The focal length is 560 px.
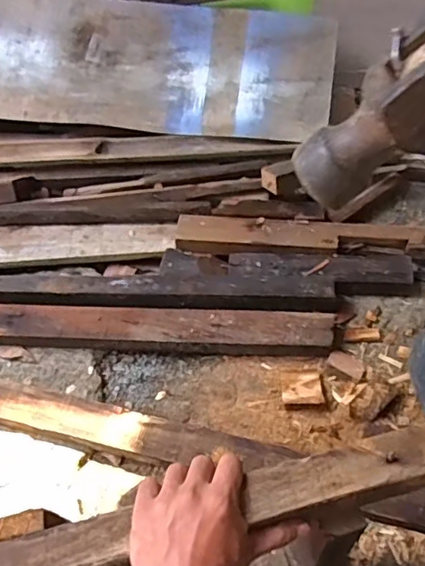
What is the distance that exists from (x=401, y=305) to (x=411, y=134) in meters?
0.81

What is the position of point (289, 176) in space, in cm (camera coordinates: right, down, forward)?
(13.6, -18.6, 99.2)

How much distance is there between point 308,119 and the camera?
3.661ft

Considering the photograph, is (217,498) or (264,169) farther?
(264,169)

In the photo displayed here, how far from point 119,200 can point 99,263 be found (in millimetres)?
127

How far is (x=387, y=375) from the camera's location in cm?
90.0

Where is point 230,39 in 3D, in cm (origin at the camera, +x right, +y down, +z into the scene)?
(3.8, -49.4, 115.7)

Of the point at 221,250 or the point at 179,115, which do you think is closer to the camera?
the point at 221,250

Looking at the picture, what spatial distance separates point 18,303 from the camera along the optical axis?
0.97 metres

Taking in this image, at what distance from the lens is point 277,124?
1.12 m

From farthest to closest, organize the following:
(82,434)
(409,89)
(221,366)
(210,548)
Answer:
(221,366) → (82,434) → (210,548) → (409,89)

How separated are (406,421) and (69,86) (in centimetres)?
90.3

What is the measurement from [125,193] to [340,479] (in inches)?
29.99

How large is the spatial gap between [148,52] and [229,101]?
0.20 metres

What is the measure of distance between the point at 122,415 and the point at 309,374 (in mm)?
299

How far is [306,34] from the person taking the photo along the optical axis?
1.16 metres

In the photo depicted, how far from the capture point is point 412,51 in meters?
0.20

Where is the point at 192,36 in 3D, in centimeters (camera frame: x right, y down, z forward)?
(-4.0, -50.2, 116.1)

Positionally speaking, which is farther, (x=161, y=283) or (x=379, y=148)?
(x=161, y=283)

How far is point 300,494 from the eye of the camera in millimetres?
447

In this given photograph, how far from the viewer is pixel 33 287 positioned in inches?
38.34

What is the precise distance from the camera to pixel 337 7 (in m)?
1.21

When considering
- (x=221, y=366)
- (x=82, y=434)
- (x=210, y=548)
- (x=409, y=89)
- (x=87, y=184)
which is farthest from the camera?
(x=87, y=184)
